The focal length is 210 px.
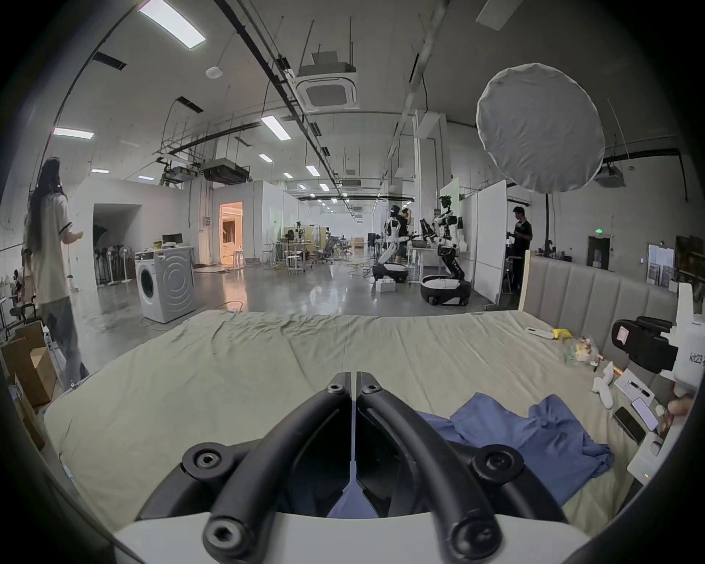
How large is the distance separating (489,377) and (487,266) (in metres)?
2.93

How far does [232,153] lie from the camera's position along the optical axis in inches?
216.43

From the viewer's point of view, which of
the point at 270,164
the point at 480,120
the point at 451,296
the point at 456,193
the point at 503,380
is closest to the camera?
the point at 503,380

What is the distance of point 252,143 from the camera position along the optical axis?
5.72 meters

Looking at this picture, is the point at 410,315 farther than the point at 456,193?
No

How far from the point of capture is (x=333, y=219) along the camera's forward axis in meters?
7.23

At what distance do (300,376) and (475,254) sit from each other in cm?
365.0

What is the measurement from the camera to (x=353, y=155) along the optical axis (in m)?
7.02

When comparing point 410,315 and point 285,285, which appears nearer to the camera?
point 410,315

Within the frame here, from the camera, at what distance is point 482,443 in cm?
29.5

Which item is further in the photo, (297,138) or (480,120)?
(297,138)

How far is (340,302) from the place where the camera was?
308.2cm

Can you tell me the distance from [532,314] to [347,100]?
12.523ft

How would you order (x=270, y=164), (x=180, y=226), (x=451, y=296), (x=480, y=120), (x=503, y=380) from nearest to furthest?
(x=503, y=380) → (x=480, y=120) → (x=451, y=296) → (x=180, y=226) → (x=270, y=164)

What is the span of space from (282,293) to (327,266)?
9.509ft

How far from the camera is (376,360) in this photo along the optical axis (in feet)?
2.15

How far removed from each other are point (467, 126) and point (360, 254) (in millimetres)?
6113

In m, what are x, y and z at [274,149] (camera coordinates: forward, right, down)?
(6.157, -2.773, -4.736)

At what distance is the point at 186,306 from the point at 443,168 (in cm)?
696.6

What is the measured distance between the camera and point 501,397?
1.365ft

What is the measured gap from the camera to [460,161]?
583.5 cm

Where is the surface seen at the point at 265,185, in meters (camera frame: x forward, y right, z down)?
(6.403, -3.036, -3.382)

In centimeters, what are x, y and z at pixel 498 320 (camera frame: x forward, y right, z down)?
(94.2, 78.6, 20.2)
